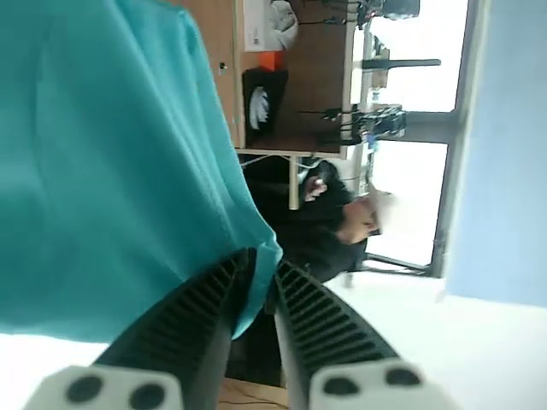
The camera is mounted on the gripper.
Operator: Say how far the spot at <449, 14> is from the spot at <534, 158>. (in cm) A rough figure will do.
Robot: It's about 79 centimeters.
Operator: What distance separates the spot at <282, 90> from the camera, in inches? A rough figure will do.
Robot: 51 inches or so.
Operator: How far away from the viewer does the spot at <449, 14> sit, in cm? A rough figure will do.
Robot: Depth: 186 centimeters.
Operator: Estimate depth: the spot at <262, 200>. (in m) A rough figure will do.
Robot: Close to 1.65 meters.
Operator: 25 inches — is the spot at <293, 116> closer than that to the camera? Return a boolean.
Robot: False
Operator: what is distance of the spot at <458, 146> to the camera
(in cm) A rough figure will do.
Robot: Close to 195 centimeters.
